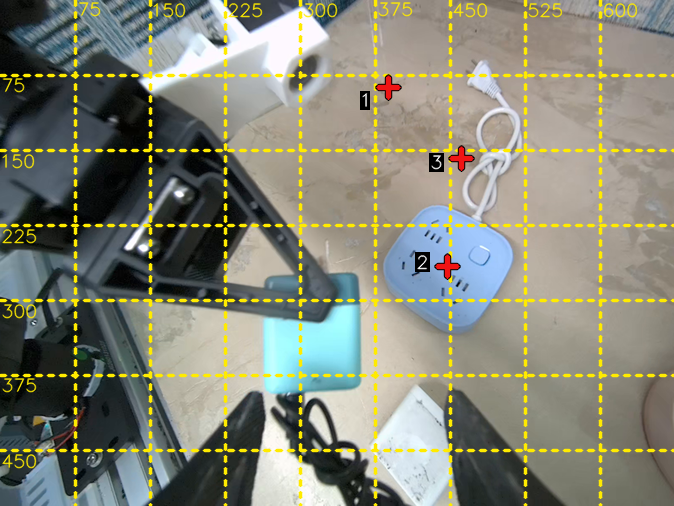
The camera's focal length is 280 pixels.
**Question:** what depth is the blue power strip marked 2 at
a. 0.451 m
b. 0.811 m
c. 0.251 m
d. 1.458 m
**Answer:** c

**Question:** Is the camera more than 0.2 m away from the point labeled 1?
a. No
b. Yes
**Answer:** b

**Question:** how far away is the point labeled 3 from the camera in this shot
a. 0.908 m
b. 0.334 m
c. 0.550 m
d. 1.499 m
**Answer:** b

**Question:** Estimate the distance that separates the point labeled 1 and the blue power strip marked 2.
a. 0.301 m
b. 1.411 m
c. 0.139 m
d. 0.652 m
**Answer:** a

